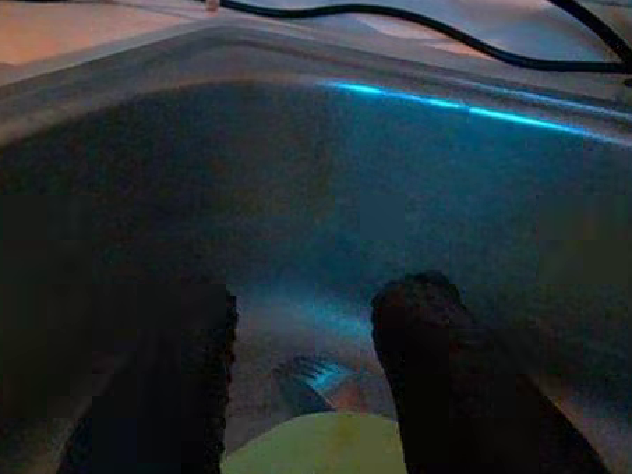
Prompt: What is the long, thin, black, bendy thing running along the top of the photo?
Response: A cable

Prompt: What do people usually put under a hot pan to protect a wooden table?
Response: A trivet

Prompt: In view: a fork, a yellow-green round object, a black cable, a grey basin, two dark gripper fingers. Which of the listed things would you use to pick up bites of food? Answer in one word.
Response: Fork

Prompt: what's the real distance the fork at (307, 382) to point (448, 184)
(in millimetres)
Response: about 147 mm

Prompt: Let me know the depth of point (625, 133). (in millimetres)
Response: about 280 mm

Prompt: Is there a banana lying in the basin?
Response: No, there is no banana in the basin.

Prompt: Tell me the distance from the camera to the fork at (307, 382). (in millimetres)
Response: about 345 mm

